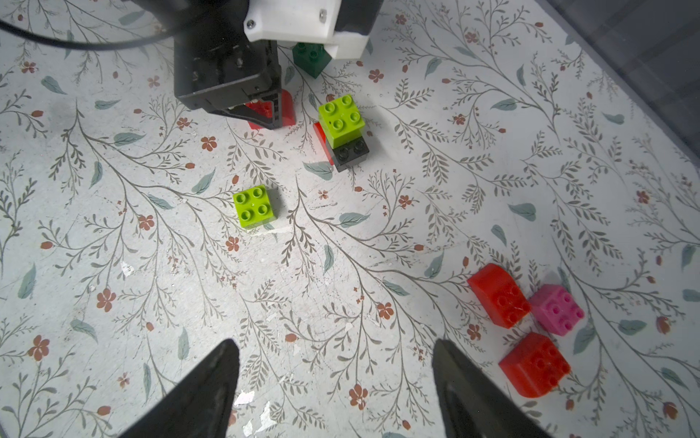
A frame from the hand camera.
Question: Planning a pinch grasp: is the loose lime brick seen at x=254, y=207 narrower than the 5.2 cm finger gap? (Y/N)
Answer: Y

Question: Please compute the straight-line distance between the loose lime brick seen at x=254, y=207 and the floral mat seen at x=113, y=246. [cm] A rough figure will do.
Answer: That's roughly 14 cm.

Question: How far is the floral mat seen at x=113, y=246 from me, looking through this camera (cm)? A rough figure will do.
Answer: The camera is 24 cm from the floral mat seen at x=113, y=246.

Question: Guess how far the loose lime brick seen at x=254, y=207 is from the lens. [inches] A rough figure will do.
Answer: 9 in, roughly.

